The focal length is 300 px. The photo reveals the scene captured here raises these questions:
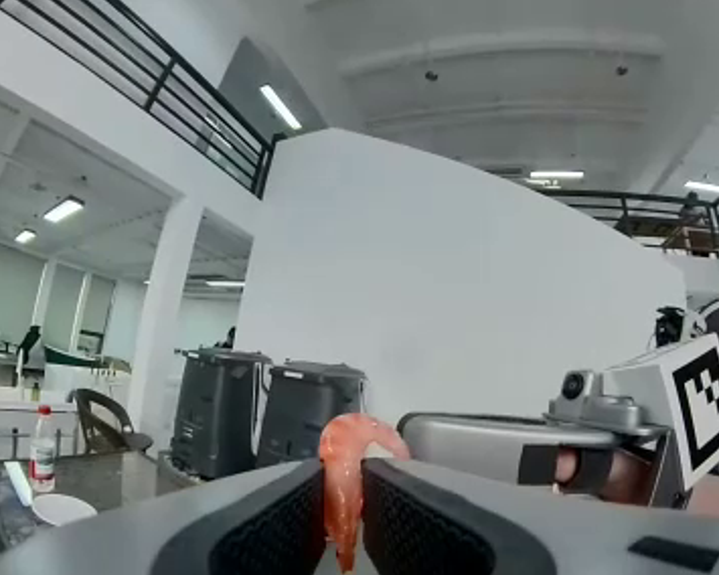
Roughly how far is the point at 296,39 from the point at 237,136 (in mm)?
1953

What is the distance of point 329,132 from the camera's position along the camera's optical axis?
3267mm

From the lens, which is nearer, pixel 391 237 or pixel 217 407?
pixel 217 407

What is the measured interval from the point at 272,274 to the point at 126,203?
6.587ft

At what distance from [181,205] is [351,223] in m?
1.524

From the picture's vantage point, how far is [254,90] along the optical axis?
4606mm

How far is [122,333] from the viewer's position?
5.531 meters

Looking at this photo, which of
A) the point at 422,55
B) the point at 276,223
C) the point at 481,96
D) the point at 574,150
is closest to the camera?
the point at 276,223

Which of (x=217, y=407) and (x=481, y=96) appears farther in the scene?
(x=481, y=96)

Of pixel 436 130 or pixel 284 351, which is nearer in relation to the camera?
pixel 284 351

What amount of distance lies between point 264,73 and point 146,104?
2.906 meters

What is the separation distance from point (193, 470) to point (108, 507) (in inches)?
60.66

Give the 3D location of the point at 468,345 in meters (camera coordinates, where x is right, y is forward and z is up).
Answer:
(0.817, 2.195, -0.421)

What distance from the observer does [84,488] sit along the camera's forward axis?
528 millimetres

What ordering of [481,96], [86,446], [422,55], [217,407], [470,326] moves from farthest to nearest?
1. [481,96]
2. [422,55]
3. [470,326]
4. [217,407]
5. [86,446]

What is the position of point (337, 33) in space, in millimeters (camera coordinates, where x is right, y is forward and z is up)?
(-287, 4093, 4004)

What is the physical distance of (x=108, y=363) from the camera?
201.65 inches

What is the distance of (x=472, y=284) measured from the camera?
2302 mm

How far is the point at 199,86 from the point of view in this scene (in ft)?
8.497

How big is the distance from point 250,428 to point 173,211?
6.392 feet

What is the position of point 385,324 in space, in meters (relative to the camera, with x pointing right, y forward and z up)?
(0.214, 2.444, -0.300)

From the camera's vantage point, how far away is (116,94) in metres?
1.655

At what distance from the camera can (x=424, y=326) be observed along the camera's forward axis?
2342mm
